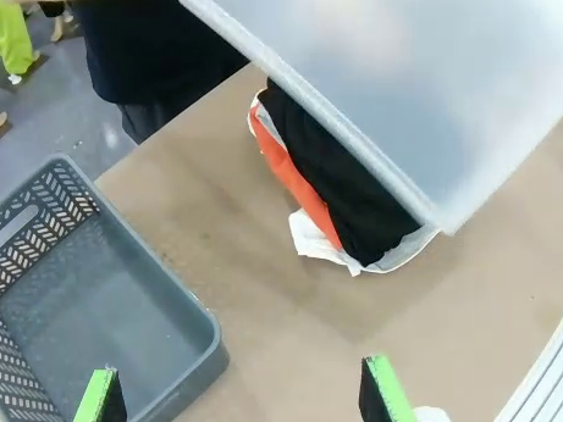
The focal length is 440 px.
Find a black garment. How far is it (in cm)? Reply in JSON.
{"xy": [370, 222], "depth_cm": 43.7}
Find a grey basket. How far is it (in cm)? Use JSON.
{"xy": [53, 289], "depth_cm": 54.4}
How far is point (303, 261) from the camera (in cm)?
52.0
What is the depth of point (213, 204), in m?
0.573
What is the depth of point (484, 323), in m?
0.454
